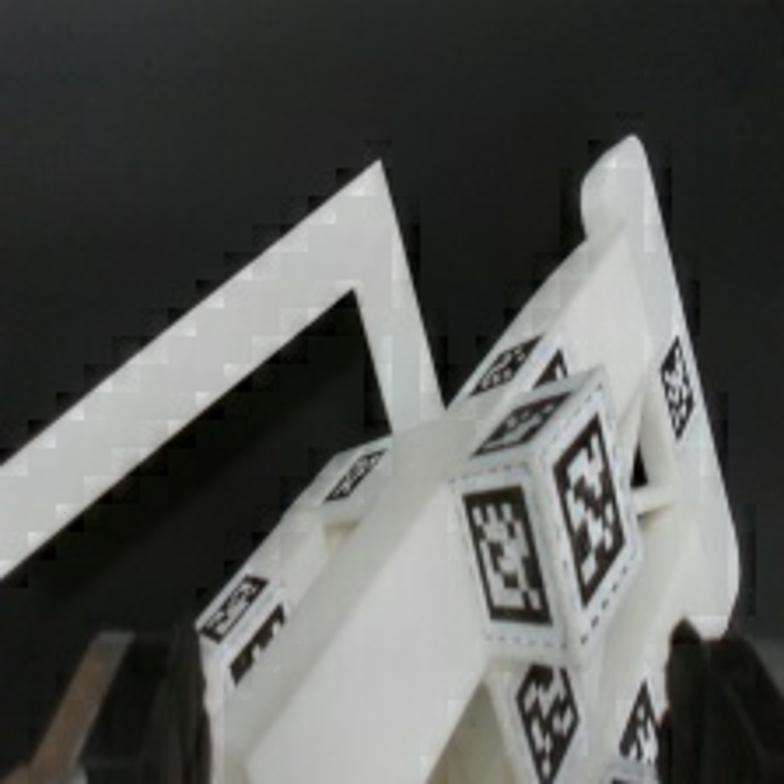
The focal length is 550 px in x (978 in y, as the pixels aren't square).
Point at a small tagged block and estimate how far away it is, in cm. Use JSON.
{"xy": [544, 498], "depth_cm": 12.6}
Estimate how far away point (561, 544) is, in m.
0.127
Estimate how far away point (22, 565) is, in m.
0.231
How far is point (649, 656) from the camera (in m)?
0.196
